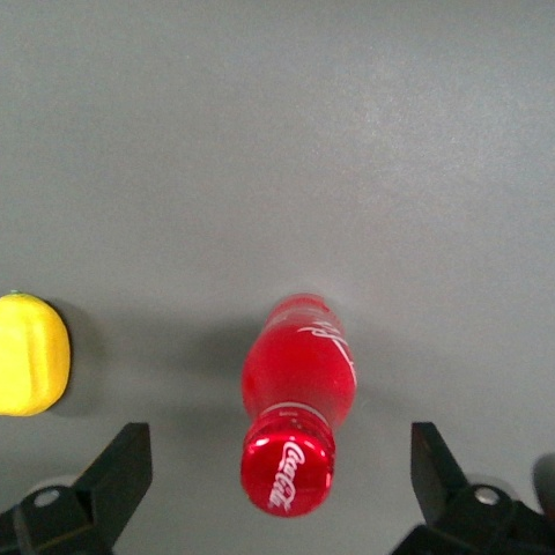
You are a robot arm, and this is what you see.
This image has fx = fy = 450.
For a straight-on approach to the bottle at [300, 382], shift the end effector 8 mm right and 17 mm up.
